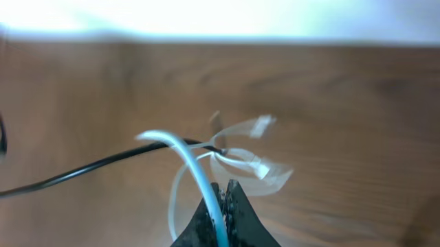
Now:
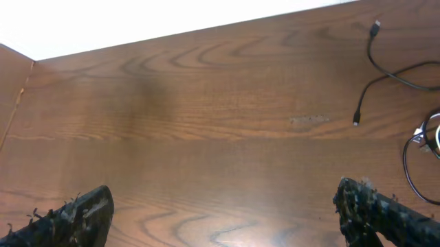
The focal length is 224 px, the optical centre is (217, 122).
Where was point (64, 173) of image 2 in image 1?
[13, 203]
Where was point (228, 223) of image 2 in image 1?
out of view
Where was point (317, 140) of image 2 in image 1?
out of view
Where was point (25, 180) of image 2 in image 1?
out of view
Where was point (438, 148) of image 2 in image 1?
out of view
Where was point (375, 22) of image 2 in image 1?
out of view
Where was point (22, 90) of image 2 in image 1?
out of view
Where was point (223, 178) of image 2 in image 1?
out of view
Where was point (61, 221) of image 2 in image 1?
on the gripper
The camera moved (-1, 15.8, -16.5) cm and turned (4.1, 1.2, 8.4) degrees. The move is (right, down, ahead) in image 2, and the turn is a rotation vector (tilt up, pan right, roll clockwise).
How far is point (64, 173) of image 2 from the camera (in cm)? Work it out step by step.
In image 1: (13, 203)
Lens distortion: small
With the camera's turn undone = (13, 203) rotated by (-4.1, -1.2, -8.4) degrees = (13, 255)
Disparity in y = 255 - 173 = 82 px
Pixels from centre = 255 - 122 = 133 px
Depth = (focal length * move down - pixels from centre * move ahead) / disparity = (224 * 15.8 - 133 * (-16.5)) / 82 = (3539.2 - (-2194.5)) / 82 = 5733.7 / 82 = 69.9 cm
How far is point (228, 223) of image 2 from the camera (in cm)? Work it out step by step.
In image 1: out of view, so can't triangulate
Depth: about 49.2 cm
